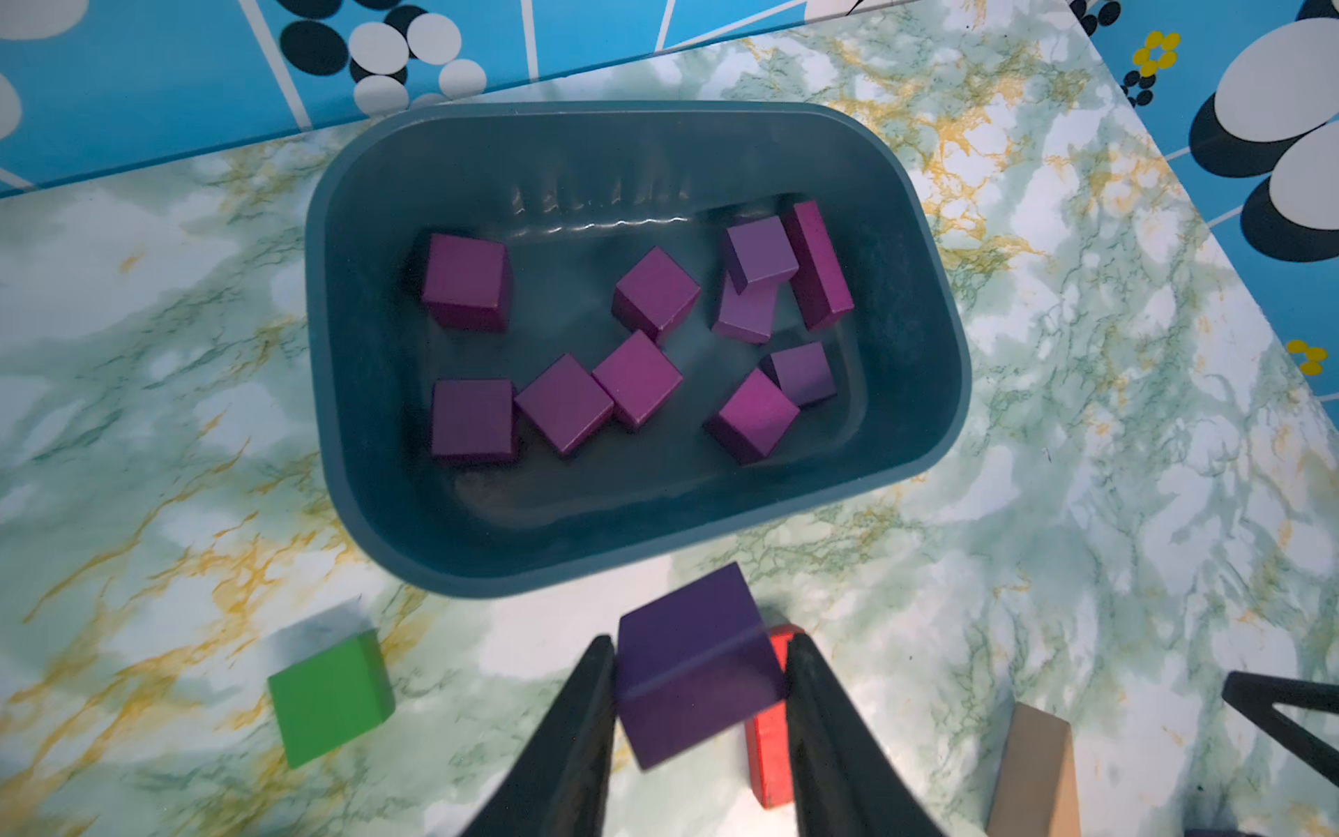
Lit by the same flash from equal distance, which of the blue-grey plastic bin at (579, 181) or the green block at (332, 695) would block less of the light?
the green block
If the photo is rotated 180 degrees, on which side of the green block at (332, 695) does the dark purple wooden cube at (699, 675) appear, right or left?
left
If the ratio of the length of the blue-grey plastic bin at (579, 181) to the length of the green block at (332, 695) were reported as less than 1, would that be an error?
yes
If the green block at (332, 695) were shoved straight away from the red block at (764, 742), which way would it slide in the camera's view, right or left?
left
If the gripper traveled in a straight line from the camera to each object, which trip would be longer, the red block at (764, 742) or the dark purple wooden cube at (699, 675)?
the red block
